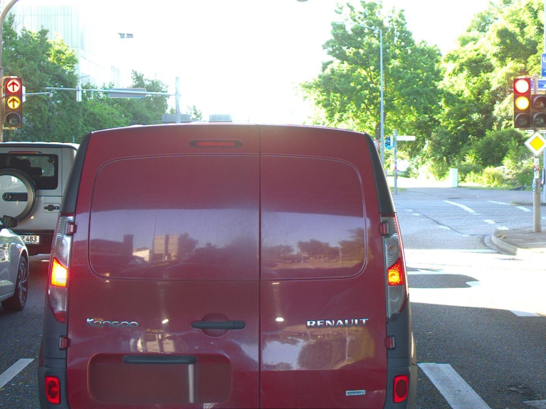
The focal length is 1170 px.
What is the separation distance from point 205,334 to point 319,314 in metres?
0.50

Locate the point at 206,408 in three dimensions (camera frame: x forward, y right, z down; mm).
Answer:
(5060, -289, 875)

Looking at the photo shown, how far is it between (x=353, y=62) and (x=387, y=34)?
9.07 ft

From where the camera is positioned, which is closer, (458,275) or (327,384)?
(327,384)

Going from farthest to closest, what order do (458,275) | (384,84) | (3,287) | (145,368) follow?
(384,84), (458,275), (3,287), (145,368)

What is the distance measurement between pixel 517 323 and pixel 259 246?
24.6 feet

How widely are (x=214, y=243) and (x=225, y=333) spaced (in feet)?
1.27

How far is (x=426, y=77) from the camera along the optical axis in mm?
71511

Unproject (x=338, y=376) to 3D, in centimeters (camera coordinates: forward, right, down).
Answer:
(509, 28, 74)

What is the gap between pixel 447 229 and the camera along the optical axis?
30036 millimetres

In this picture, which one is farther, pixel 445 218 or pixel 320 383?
pixel 445 218

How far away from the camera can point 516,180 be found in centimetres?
6999

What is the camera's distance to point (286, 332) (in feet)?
16.7

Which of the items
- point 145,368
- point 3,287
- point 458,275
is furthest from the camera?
point 458,275

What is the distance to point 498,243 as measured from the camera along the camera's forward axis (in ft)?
82.3

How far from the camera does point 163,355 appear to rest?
507 cm

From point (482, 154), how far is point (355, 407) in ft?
247

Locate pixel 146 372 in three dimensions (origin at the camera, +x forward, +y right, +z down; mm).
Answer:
(5089, -551, 728)

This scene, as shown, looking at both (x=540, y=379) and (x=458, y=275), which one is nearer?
(x=540, y=379)

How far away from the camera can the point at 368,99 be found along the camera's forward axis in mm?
72960

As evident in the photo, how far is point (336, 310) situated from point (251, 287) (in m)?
0.39

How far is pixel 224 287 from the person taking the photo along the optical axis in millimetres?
5066

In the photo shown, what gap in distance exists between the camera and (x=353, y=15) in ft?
248
